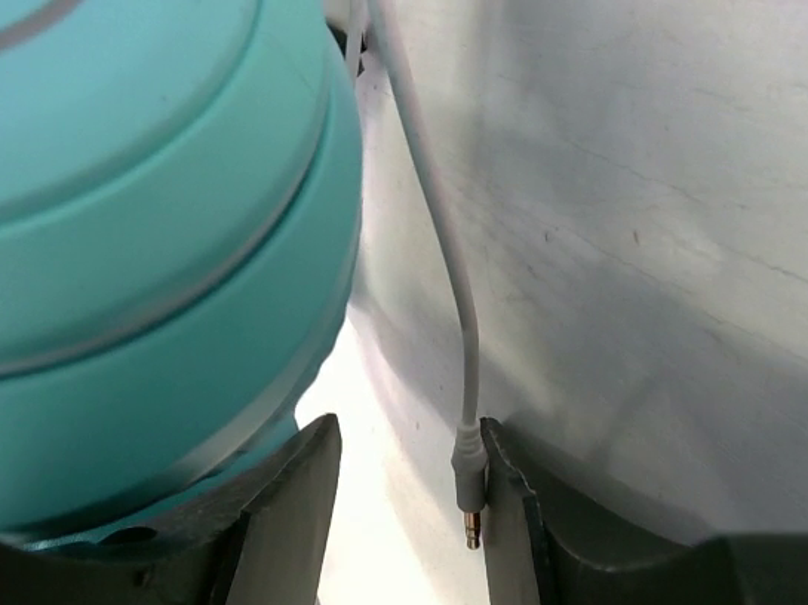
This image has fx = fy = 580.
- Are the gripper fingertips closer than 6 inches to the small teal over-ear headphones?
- Yes.
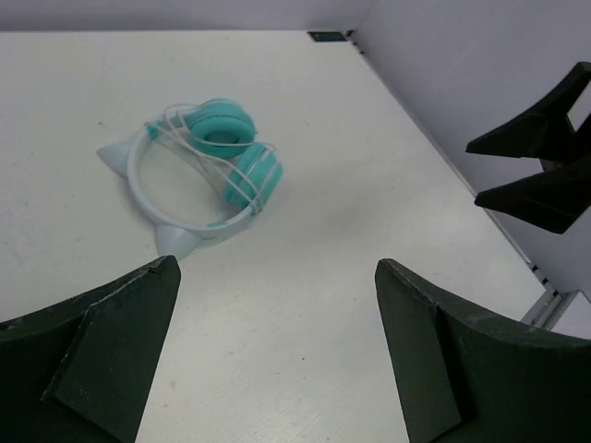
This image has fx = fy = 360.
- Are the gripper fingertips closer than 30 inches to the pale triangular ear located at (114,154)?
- Yes.
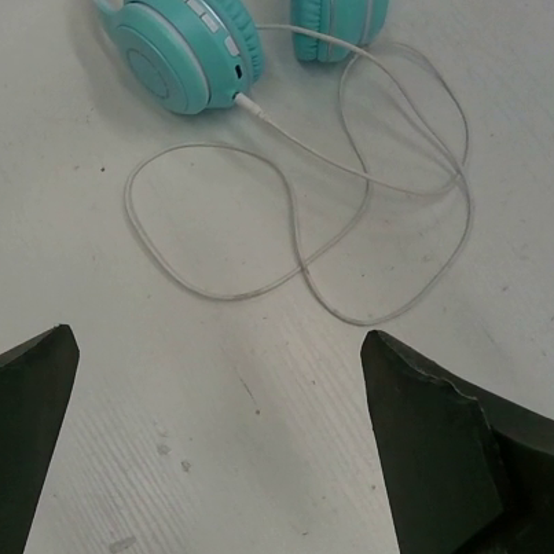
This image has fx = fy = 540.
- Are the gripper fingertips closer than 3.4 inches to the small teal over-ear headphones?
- No.
